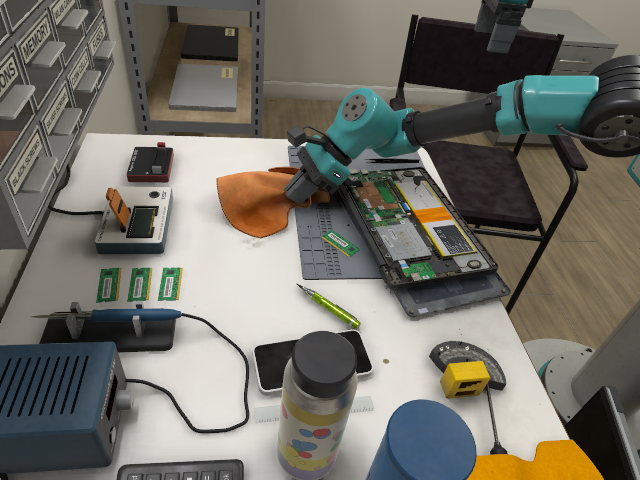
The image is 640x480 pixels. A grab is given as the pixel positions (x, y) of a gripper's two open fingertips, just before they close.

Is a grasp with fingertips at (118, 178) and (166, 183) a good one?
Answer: No

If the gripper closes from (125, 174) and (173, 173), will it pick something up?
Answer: Yes

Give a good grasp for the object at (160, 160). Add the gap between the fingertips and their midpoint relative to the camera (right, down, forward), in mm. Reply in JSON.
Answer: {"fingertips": [[127, 163], [174, 166]], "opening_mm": 90, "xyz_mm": [-335, -148, 957]}

